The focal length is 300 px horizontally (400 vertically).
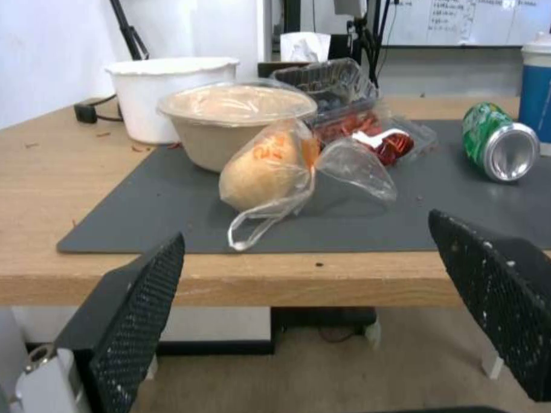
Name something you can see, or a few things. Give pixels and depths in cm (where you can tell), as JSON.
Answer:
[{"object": "knotted clear bag", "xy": [273, 172]}, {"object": "beige bowl", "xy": [232, 127], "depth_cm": 32.0}]

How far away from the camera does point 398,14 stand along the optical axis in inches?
92.14

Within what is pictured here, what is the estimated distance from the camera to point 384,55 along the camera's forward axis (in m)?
2.64

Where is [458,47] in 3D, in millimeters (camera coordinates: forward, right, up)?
(2429, 1540, 1003)

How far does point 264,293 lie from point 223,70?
1.113 feet

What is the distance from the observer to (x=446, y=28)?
236.4 cm

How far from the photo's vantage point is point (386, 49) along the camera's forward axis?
2495 millimetres

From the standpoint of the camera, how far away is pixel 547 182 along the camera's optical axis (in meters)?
0.35

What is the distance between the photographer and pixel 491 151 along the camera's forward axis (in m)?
0.35

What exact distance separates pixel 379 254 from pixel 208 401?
96.4cm

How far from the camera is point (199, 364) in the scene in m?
1.13

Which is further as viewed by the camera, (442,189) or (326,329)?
(326,329)

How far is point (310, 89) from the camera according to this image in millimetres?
515

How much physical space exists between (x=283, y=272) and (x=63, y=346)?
17.8 cm

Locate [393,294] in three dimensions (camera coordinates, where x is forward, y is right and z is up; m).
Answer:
(0.232, 0.094, -0.052)

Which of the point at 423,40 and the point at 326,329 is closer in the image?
the point at 326,329

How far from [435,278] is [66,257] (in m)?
0.31
